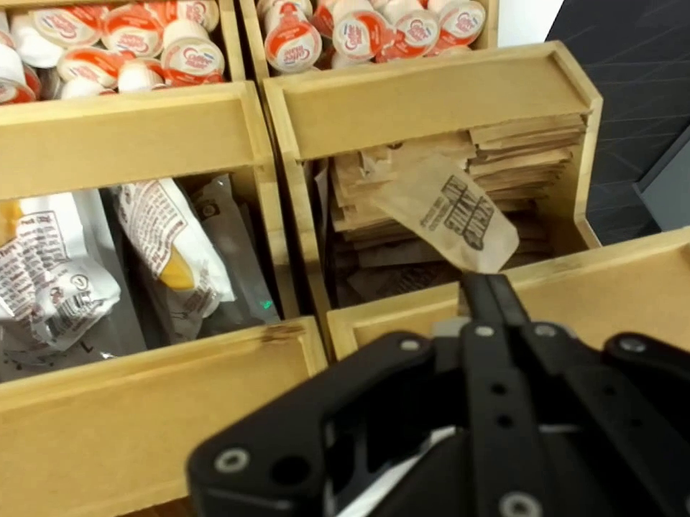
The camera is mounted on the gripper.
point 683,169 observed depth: 2199 millimetres
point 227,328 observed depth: 249 millimetres
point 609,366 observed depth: 108 millimetres
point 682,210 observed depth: 2224 millimetres
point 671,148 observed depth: 2240 millimetres
